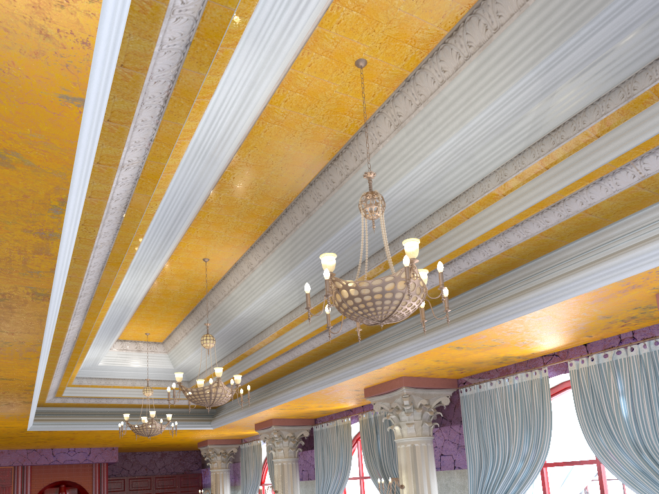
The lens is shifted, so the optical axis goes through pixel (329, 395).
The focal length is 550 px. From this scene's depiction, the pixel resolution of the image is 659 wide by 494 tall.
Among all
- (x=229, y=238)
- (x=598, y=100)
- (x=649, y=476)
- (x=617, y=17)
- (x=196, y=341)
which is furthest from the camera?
(x=196, y=341)

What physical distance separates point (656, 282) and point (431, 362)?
302 cm

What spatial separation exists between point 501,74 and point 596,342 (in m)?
3.69

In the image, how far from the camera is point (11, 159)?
238 centimetres

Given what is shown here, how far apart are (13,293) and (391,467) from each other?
710cm

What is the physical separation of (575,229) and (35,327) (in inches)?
185

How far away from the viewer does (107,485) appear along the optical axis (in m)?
16.8

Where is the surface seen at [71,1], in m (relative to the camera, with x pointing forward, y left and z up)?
(1.64, 0.77, 1.17)

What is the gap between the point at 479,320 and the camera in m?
5.70

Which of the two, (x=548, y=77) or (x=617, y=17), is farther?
(x=548, y=77)

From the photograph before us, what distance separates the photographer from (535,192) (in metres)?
4.43

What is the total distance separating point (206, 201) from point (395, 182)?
2239 millimetres

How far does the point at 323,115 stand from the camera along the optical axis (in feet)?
15.8

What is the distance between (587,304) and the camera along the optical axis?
16.6 feet

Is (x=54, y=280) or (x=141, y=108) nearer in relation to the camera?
(x=141, y=108)

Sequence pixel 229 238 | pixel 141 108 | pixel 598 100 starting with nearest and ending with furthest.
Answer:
pixel 141 108 < pixel 598 100 < pixel 229 238

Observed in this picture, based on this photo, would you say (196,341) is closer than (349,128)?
No

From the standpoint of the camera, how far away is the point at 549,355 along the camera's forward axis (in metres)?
7.13

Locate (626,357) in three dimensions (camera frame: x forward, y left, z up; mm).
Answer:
(6128, -3302, 413)

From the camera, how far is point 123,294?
7401mm

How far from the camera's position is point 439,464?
352 inches

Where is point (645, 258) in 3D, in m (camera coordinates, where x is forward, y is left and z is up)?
(4.21, -2.41, 1.04)

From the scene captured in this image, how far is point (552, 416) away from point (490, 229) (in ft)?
12.2
